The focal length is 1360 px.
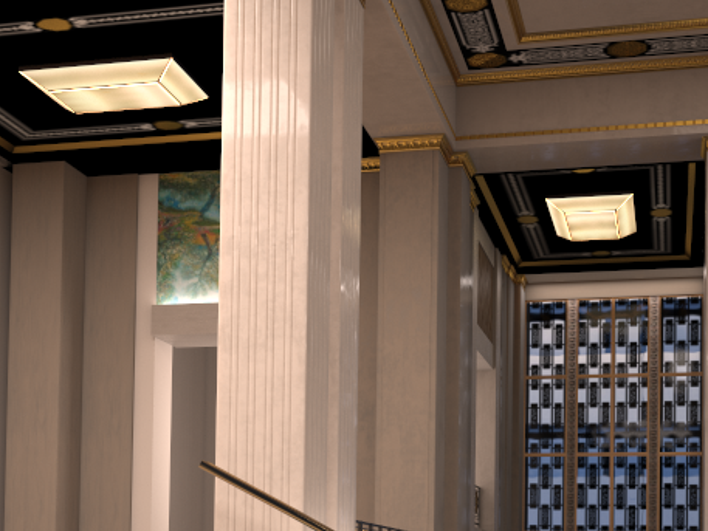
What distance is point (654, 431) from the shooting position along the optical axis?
2302 cm

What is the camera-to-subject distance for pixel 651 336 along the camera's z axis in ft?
76.7

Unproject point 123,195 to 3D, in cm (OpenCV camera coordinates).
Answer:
(-298, -88, 1805)

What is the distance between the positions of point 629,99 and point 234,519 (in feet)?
28.1

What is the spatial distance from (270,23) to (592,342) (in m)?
13.9

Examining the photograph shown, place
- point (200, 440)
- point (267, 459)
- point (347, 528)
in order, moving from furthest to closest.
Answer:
point (200, 440)
point (347, 528)
point (267, 459)

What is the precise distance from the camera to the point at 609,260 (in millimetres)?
22966

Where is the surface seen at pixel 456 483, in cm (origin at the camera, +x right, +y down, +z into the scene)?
(123, 259, 1623)

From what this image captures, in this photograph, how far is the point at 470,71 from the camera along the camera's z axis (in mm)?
17048

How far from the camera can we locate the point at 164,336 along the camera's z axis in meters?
17.5

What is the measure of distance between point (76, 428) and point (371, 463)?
387 centimetres

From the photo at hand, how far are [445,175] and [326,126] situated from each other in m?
5.88

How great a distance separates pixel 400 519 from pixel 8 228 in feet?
21.2

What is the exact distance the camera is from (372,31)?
13.6 meters

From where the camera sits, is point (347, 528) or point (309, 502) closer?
point (309, 502)

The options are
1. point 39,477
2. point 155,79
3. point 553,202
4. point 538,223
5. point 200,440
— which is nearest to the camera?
point 155,79

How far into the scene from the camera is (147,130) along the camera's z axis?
666 inches

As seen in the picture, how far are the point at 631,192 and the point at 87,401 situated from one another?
7.85 metres

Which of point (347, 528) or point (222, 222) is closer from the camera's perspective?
point (222, 222)

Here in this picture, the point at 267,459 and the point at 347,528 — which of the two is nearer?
the point at 267,459

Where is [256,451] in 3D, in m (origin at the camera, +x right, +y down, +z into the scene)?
(-0.73, 1.38, 10.18)

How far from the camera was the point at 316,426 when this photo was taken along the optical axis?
413 inches

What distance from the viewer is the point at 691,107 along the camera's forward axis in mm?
16460
